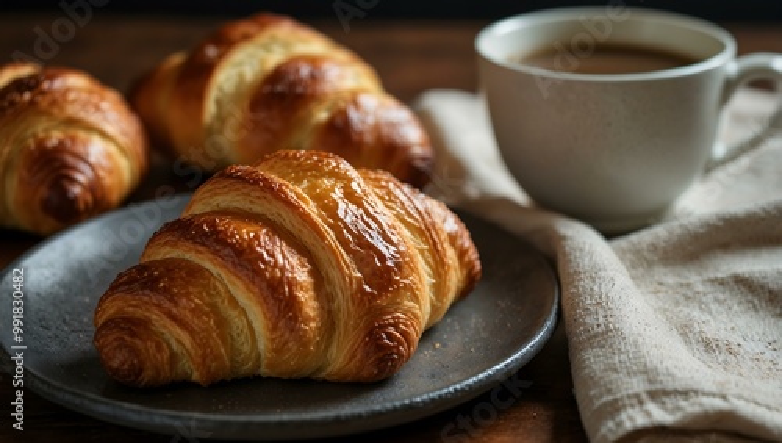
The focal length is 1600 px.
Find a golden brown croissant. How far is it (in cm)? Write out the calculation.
Location: (288, 279)
Edge pixels: (97, 323), (469, 238)
Apparent size = √((469 - 97)² + (323 - 238)²) = 382 px
True size ≈ 13.5 cm
Distance = focal length × true size / apparent size = 1600 × 13.5 / 382 = 56.5 cm
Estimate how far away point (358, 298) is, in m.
0.566
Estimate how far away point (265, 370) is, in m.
0.562
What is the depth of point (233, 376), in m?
0.564
